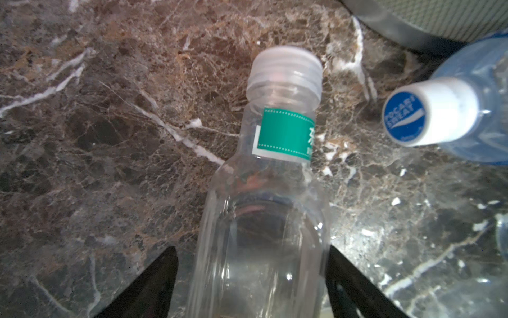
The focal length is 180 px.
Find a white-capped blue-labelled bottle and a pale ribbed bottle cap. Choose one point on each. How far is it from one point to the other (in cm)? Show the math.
White-capped blue-labelled bottle: at (450, 110), depth ≈ 8.1 cm
Pale ribbed bottle cap: at (283, 64), depth ≈ 8.7 cm
Gap in the image plane ≈ 7.8 cm
Depth gap = 8.7 − 8.1 = 0.6 cm
Distance = √(gap in the image plane² + depth gap²) = √(7.8² + 0.6²) = 7.8 cm
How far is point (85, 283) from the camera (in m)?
0.127
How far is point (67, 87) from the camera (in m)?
0.132
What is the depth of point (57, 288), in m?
0.127
